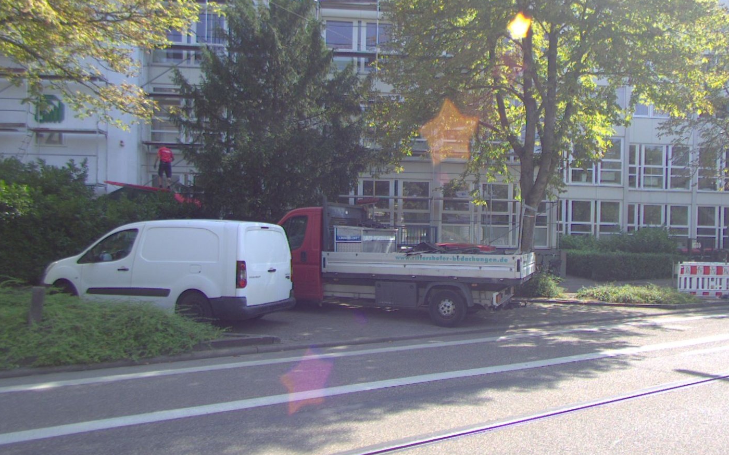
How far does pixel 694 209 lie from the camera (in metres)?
32.3

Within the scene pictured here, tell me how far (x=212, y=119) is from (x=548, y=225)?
15.6 m

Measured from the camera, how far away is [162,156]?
18680 mm

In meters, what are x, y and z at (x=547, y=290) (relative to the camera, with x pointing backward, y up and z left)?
(-13.29, -1.63, -4.87)

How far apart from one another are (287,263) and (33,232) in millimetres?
6834

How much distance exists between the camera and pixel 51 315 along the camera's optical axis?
6742mm

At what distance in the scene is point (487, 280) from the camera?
366 inches

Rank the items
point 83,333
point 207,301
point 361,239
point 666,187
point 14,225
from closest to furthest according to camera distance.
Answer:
point 83,333 < point 207,301 < point 361,239 < point 14,225 < point 666,187

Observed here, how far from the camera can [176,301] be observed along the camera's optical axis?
7837 mm

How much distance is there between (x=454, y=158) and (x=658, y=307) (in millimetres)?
12988

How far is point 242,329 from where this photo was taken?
8403mm

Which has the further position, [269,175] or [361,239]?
[269,175]

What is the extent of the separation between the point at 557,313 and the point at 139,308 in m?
7.81

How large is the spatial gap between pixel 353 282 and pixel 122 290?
4119 mm

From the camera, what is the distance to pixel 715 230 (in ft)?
105

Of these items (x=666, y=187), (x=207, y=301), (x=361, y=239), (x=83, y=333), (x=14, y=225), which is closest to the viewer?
(x=83, y=333)

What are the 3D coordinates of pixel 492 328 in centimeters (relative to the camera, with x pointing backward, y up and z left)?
(-889, -172, -227)

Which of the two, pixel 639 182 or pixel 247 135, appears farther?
pixel 639 182

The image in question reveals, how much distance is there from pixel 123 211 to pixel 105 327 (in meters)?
7.43

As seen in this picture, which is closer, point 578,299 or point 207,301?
point 207,301

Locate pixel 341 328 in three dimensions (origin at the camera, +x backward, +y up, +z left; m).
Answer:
(-8.54, -1.62, 0.37)

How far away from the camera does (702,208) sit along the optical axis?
113 feet

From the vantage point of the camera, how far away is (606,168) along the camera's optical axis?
3073 centimetres
